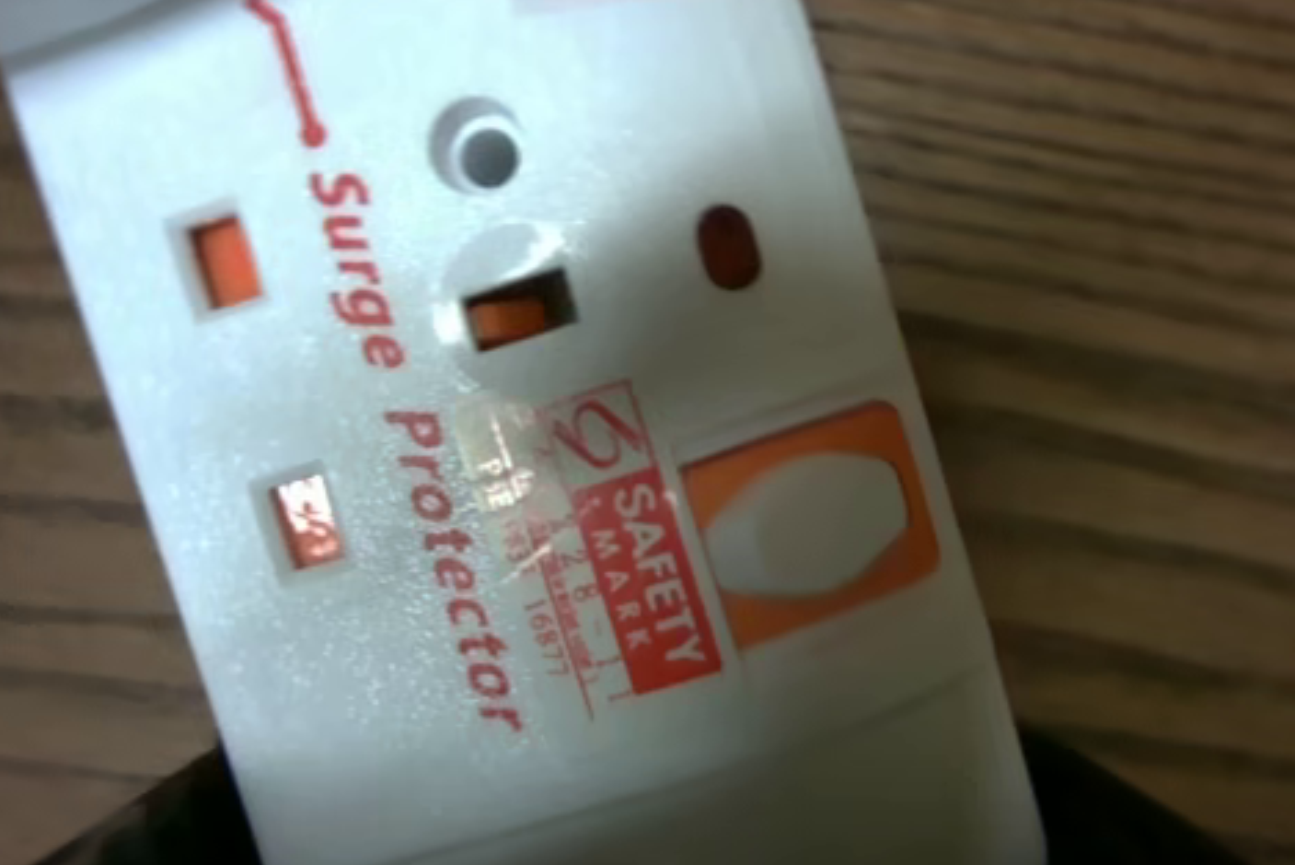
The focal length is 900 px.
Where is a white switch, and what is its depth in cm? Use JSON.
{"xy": [815, 518], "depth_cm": 7.3}
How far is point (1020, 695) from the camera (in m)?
0.098
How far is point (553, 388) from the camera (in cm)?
7.2
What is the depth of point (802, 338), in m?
0.072
